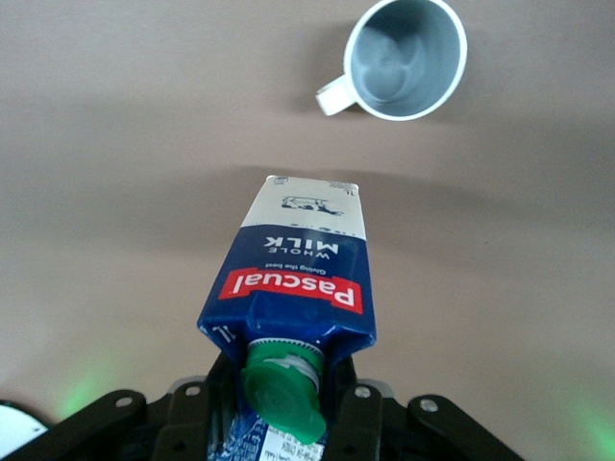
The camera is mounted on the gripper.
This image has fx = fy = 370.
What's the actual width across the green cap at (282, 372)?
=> The width across the green cap at (282, 372) works out to 28 mm.
